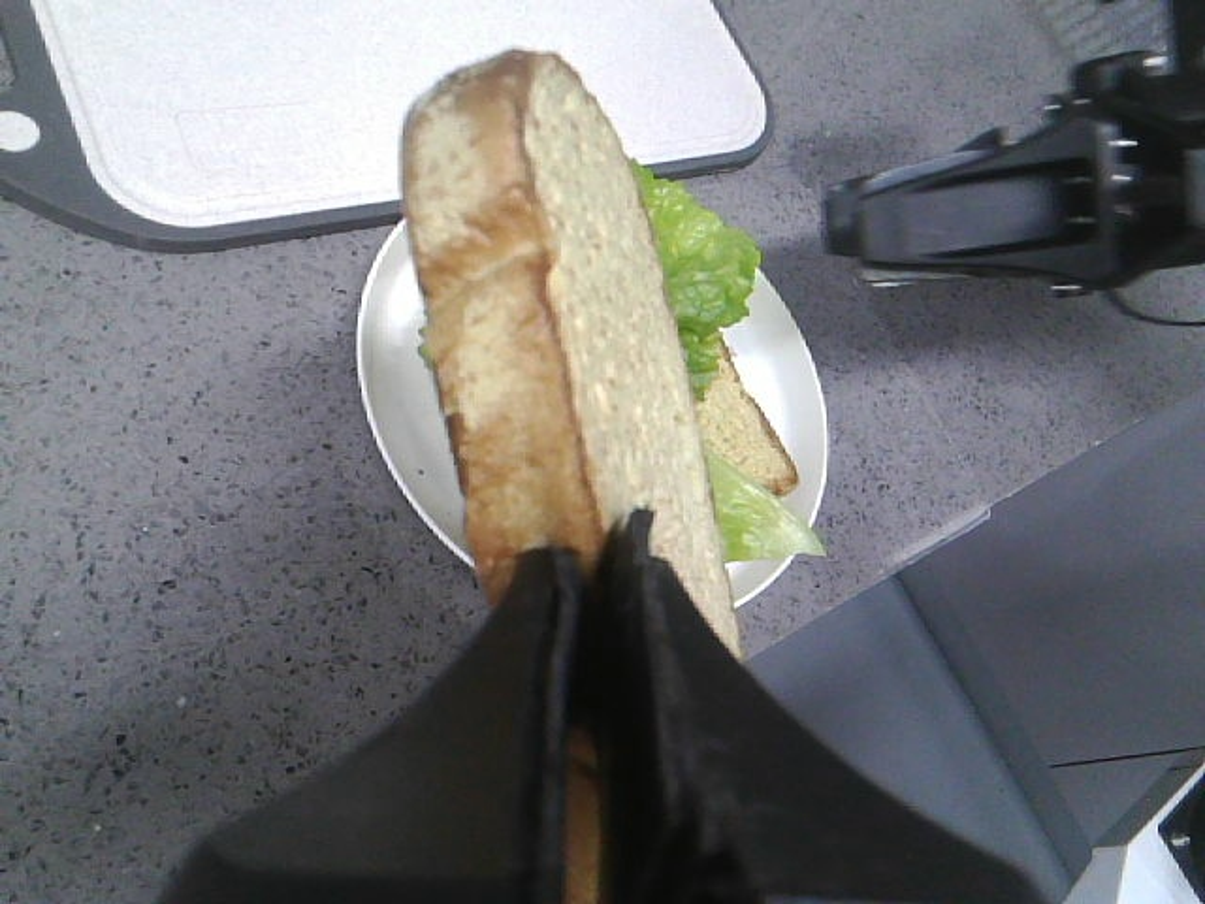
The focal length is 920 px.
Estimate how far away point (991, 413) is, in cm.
44.1
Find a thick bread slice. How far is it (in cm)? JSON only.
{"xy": [567, 400], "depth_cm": 11.6}
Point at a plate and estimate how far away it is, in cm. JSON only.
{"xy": [772, 356], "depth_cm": 38.1}
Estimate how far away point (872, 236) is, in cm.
29.5
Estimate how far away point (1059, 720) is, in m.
1.284
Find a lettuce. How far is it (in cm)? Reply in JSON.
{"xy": [708, 258], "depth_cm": 33.6}
